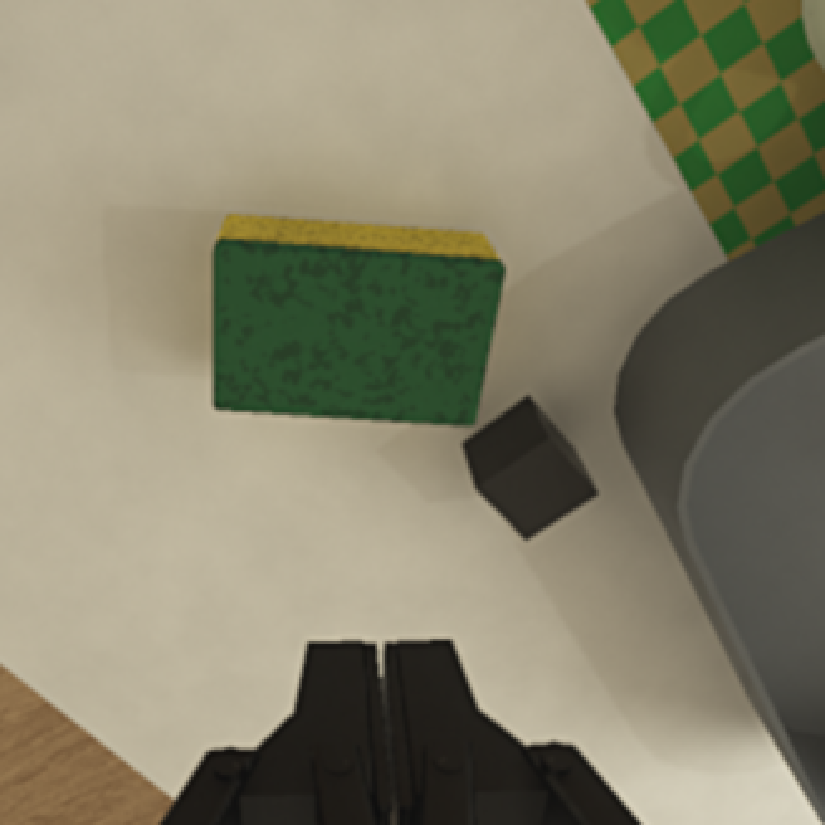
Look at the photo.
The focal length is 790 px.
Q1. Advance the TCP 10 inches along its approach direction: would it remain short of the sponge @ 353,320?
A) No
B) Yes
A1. A) No

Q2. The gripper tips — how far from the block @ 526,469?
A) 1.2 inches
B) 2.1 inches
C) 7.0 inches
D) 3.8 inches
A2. C) 7.0 inches

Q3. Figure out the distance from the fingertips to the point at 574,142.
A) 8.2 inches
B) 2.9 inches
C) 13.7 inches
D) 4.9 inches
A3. A) 8.2 inches

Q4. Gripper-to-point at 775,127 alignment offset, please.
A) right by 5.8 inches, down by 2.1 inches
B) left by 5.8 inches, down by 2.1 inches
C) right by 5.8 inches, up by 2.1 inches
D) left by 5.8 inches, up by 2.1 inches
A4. C) right by 5.8 inches, up by 2.1 inches

